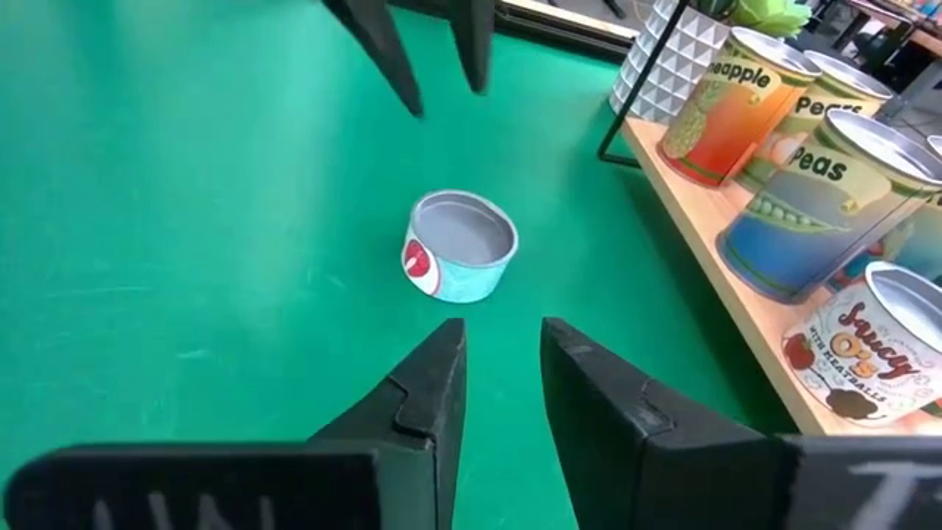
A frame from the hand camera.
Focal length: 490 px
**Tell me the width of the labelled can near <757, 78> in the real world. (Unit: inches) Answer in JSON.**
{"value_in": 2.3}

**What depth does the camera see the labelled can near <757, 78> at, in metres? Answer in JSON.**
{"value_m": 0.314}

